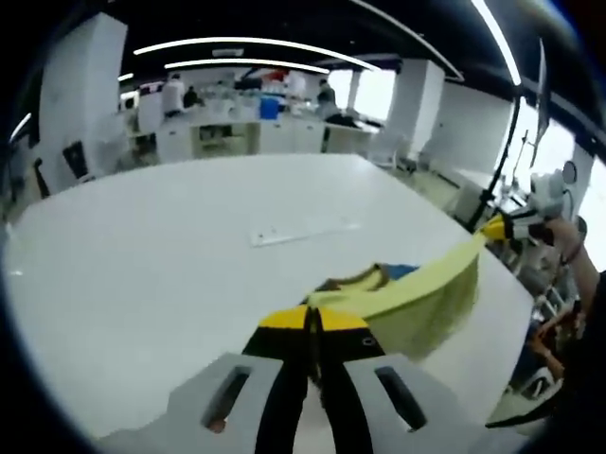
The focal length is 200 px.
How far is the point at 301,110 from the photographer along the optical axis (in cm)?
464.8

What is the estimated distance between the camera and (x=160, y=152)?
1529 mm

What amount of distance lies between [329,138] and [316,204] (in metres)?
3.249

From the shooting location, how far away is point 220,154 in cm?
288.6

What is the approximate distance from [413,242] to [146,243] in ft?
2.187

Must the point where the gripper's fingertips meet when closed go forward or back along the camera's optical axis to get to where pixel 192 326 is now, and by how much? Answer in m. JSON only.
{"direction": "forward", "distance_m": 0.110}

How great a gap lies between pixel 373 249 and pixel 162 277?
1.481ft

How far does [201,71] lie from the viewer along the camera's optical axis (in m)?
4.236

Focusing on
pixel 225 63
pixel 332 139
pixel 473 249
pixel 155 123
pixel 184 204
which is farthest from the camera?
pixel 225 63

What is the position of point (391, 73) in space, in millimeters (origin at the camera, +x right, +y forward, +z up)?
(2100, 3871, 3888)

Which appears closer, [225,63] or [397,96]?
[397,96]

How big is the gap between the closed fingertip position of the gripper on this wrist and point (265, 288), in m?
0.222

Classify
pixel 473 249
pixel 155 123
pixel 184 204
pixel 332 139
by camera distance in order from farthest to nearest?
pixel 332 139, pixel 155 123, pixel 184 204, pixel 473 249

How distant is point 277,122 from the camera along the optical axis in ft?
6.530

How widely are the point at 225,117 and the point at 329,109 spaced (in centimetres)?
211.7

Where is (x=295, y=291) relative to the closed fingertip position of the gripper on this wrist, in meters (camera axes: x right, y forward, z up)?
(-0.023, 0.203, -0.067)

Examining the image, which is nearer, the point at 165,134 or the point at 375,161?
the point at 165,134

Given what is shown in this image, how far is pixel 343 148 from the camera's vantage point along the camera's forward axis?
3.374 meters

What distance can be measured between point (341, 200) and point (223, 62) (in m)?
6.806

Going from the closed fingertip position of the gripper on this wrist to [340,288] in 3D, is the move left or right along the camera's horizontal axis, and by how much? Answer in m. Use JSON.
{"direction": "right", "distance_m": 0.055}

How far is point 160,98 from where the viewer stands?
128.4 centimetres

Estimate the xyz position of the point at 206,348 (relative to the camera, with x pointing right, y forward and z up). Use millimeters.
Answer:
(-145, 214, -176)

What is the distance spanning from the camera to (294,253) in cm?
40.7

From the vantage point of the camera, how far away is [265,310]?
28.8 centimetres

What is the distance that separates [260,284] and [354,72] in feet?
21.533

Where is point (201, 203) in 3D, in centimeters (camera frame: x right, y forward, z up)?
(-30.3, 49.9, 5.2)

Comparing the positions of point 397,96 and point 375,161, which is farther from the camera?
point 397,96
